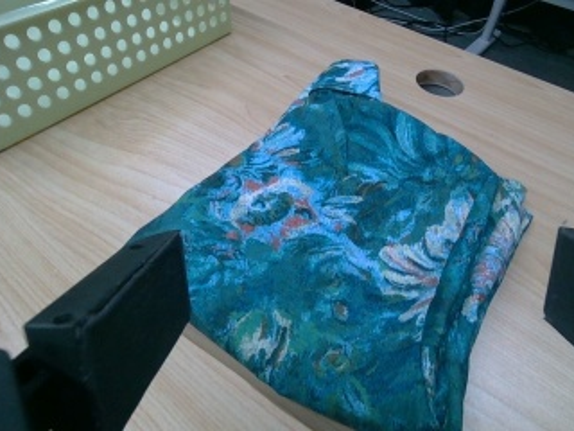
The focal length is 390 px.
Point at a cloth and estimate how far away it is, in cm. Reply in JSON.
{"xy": [352, 227], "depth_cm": 25.8}
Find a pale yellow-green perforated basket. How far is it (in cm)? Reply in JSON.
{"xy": [43, 56], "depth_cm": 27.6}
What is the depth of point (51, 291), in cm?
22.3
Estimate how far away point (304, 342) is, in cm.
20.8
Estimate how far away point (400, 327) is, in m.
0.208
